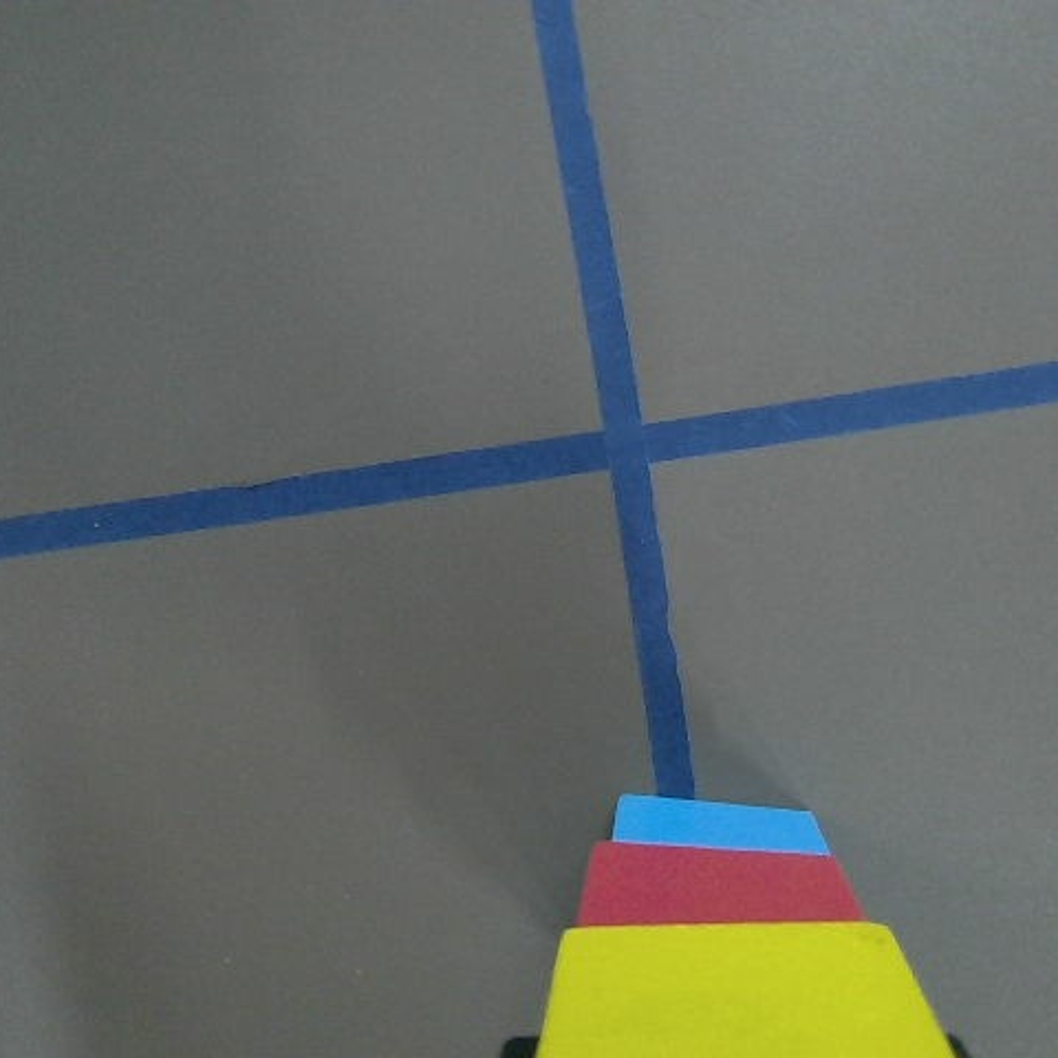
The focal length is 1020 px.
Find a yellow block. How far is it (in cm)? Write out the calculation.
Pixel: (794, 990)
Endpoints: (552, 989), (918, 989)
Apparent span = 918 - 552 = 366 px
Real span ≈ 5.3 cm
Depth = focal length · real span / apparent span = 1020 · 5.3 / 366 = 14.8 cm
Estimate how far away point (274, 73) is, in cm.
25.6
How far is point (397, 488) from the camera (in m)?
0.261
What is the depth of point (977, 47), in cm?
25.4
